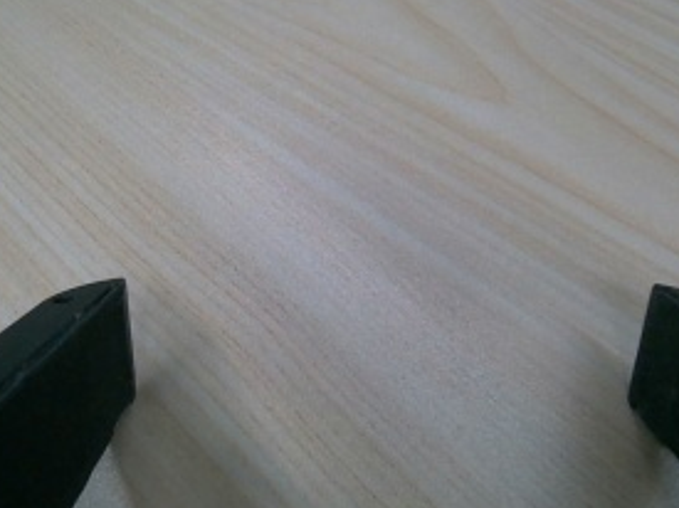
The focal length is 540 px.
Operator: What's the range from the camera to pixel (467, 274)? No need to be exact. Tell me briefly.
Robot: Maybe 110 mm.
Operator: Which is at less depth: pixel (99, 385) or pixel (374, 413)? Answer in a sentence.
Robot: That's pixel (99, 385).
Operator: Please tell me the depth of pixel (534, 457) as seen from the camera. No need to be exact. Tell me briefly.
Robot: Close to 94 mm.
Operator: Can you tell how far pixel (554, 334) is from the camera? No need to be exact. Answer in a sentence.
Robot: Pixel (554, 334) sits about 104 mm away.
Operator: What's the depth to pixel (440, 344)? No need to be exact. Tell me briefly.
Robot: Looks like 103 mm.
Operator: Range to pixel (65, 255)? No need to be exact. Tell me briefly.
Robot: About 111 mm.
